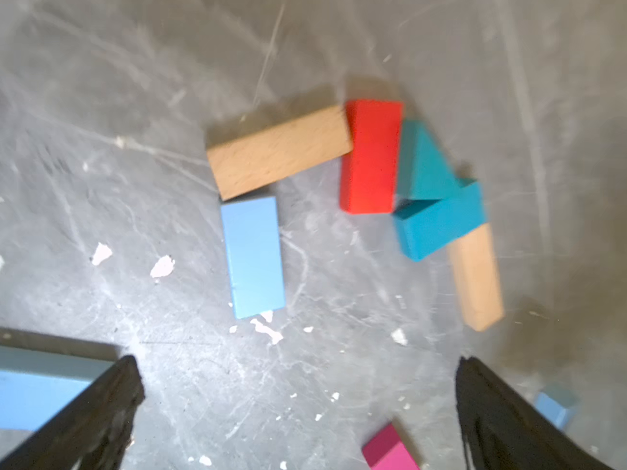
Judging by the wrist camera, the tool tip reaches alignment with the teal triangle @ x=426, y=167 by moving up.
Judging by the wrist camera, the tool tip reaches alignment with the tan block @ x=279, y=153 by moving up.
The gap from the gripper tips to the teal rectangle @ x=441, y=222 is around 14.9 cm.
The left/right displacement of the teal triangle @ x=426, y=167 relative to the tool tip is 7.4 cm to the right.
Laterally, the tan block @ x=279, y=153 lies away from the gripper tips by 0.6 cm to the left.
